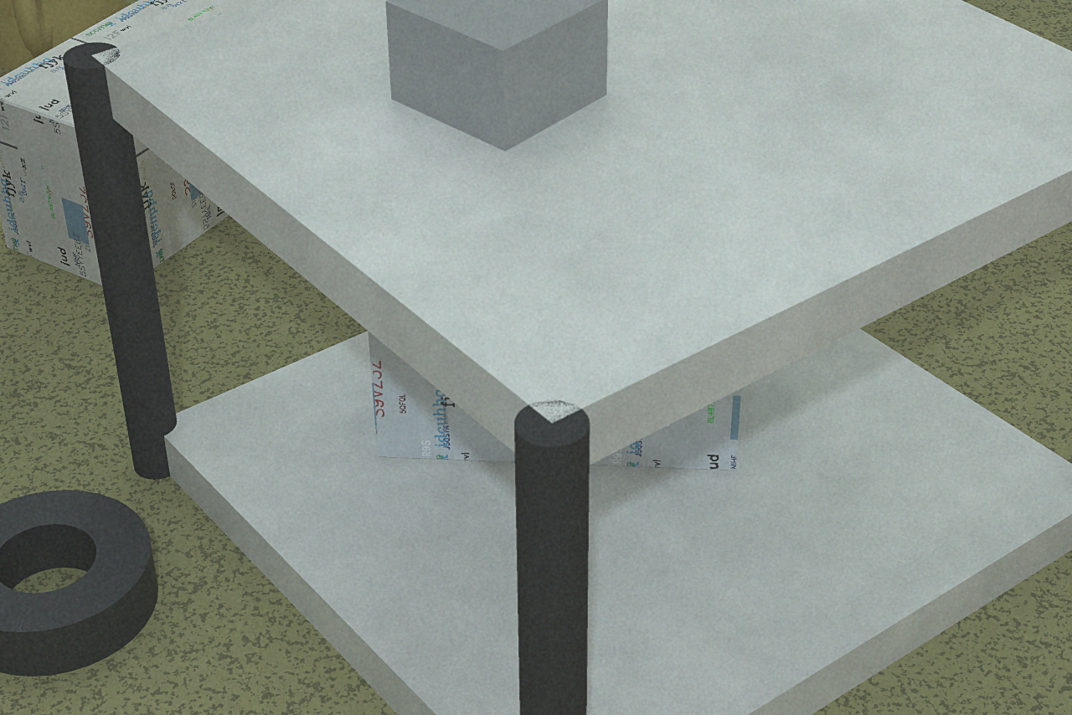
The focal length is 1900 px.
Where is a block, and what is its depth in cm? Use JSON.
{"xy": [497, 62], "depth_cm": 51.0}
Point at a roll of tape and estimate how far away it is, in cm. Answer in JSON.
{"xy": [84, 604], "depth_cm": 58.4}
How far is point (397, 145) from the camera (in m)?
0.528
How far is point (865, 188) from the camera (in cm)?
50.8
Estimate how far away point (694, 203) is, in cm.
50.2
